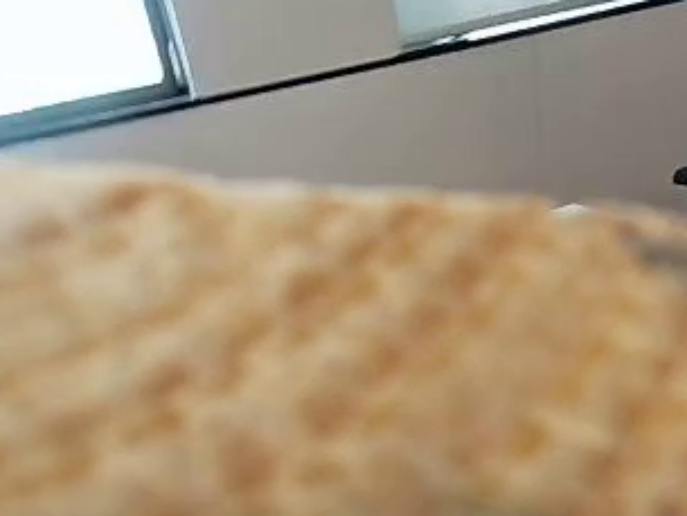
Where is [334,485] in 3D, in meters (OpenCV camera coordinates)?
(-0.001, 0.019, 0.054)

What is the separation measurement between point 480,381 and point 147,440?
1.09 inches

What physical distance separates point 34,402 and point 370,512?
2.8 cm

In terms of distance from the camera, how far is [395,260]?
0.061 m

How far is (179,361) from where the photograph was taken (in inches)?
2.17

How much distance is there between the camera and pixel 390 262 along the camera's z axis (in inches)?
2.39

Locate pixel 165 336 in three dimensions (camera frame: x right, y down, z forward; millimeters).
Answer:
(-15, 7, 57)

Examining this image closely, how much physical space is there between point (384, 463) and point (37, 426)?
27mm

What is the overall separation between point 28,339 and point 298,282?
23mm

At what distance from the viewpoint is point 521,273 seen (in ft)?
0.218

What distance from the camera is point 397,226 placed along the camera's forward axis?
0.211ft

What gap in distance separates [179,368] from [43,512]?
0.57 inches

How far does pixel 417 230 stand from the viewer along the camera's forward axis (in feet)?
0.211

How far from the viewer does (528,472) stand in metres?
0.051

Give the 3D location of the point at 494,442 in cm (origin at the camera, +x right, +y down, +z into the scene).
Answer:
(1.2, 1.4, 5.2)

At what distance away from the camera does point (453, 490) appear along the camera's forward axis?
0.167ft

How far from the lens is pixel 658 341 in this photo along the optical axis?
0.062 m
